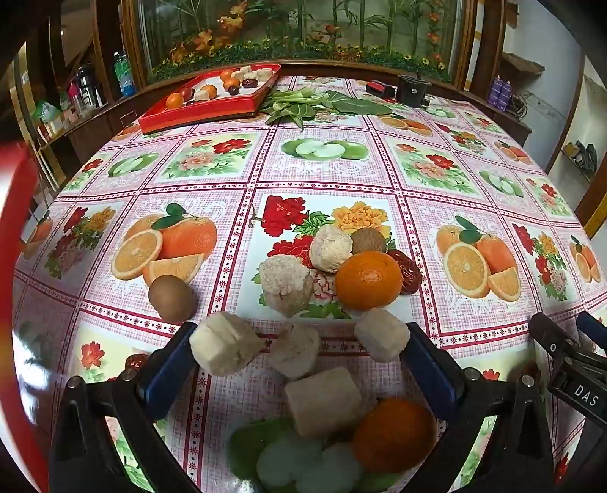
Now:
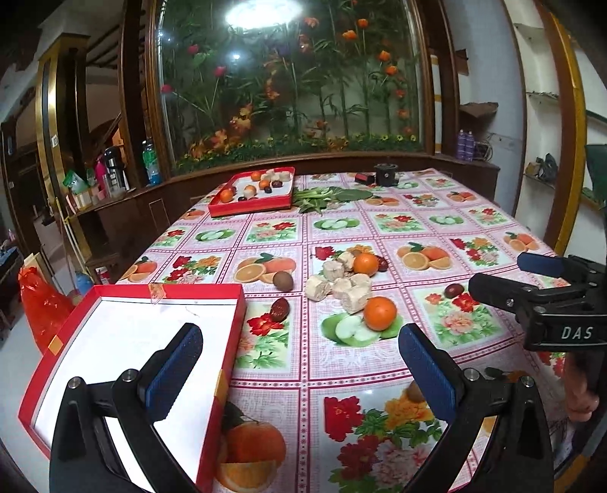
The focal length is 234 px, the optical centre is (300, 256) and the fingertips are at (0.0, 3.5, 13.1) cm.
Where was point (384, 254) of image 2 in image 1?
[412, 238]
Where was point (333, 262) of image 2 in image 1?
[289, 261]
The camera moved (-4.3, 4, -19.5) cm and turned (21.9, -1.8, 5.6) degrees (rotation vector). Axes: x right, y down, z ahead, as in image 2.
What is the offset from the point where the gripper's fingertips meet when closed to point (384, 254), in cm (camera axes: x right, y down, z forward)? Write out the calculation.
Match in image 1: (412, 238)
Lens distortion: small
Without the rotation = (412, 238) rotated by (-21.9, 1.8, -5.6) degrees = (428, 318)
Shift in y = 318 − 254 = 64 px
Pixels from centre = 318 − 256 = 62 px
Depth = (focal length × move down − pixels from centre × move ahead) ÷ shift = (234 × 4 − 62 × (-19.5)) ÷ 64 = (936 − (-1209)) ÷ 64 = 2145 ÷ 64 = 33.5 cm
Right of the camera ≈ 12.6 cm
Down from the camera ≈ -0.4 cm
Offset = (right, down, depth) − fingertips = (12.6, -0.4, 33.5) − (0.0, 3.5, 13.1) = (12.6, -3.9, 20.4) cm
Would closing now pinch that exact spot? no
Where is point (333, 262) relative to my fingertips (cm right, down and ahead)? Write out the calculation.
Match in image 1: (289, 261)
Lens distortion: small
Without the rotation = (289, 261) rotated by (-21.9, 1.8, -5.6) degrees = (301, 357)
Shift in y = 357 − 262 = 95 px
Pixels from centre = 357 − 256 = 101 px
Depth = (focal length × move down − pixels from centre × move ahead) ÷ shift = (234 × 4 − 101 × (-19.5)) ÷ 95 = (936 − (-1969.5)) ÷ 95 = 2905.5 ÷ 95 = 30.6 cm
Right of the camera = (x − centre x) × depth ÷ focal length = (333 − 300) × 30.6 ÷ 234 = 4.3 cm
Down from the camera = (y − centre y) × depth ÷ focal length = (262 − 256) × 30.6 ÷ 234 = 0.8 cm
Offset = (right, down, depth) − fingertips = (4.3, 0.8, 30.6) − (0.0, 3.5, 13.1) = (4.3, -2.7, 17.5) cm
Would closing now pinch that exact spot? no
